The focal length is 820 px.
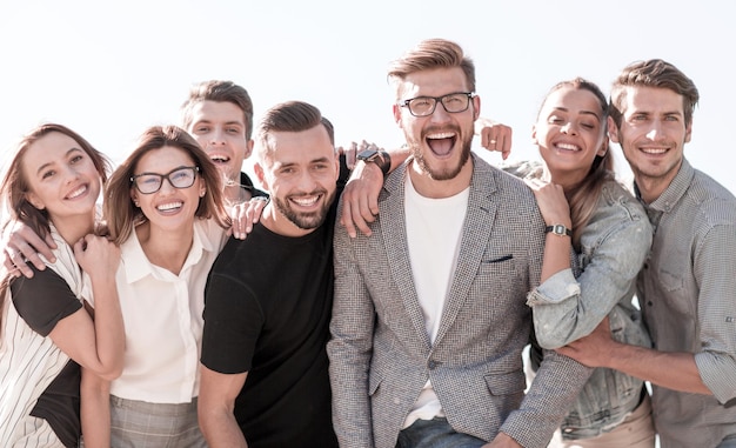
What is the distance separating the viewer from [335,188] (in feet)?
14.5

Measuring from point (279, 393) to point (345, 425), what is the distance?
1.41 feet

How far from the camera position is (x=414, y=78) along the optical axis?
4199 mm

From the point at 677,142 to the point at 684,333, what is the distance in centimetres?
101

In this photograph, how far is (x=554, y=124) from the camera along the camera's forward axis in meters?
4.44

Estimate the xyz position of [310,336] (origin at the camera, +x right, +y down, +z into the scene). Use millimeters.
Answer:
(-303, 600, 4371)

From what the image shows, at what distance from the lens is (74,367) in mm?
4328

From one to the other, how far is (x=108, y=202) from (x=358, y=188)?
4.29 feet

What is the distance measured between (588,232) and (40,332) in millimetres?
2762

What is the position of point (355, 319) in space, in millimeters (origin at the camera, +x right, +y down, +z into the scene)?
(-64, 494, 4270)

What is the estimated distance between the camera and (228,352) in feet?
13.6

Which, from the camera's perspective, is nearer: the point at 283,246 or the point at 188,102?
the point at 283,246

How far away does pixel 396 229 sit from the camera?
4.22m

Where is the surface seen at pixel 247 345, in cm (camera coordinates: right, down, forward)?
(-61, 62, 418)

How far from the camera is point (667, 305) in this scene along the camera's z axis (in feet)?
14.5

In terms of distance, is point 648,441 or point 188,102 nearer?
point 648,441

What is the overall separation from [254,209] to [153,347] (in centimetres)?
89

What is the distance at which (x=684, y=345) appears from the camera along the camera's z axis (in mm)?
4383

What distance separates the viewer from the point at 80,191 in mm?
4332

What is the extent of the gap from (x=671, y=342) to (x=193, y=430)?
2.64 m
